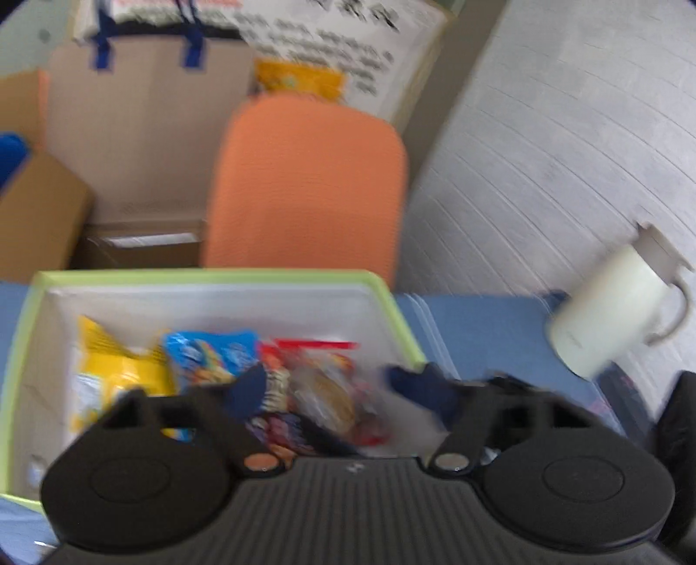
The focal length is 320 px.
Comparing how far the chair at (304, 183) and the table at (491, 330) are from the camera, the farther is the chair.
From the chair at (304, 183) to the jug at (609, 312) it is 53.7 cm.
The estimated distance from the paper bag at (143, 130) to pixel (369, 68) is 58.2 cm.
